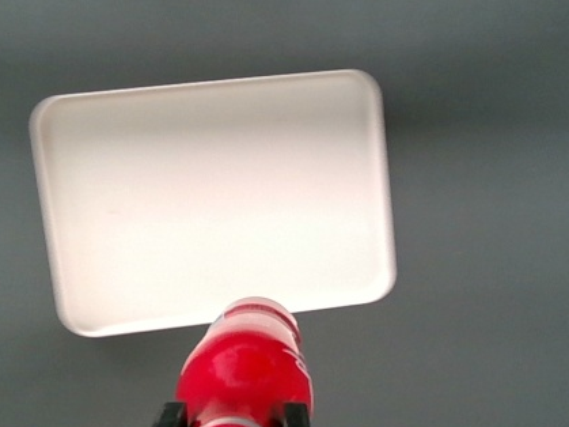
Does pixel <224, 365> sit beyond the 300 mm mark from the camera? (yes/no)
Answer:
No.
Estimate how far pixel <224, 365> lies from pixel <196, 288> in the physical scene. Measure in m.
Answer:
0.436 m.
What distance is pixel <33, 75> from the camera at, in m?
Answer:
0.563 m.
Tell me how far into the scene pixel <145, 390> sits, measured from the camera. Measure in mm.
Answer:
584 mm.
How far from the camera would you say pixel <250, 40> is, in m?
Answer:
0.594 m.
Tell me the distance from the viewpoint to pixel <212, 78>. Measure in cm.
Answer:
58.9 cm.
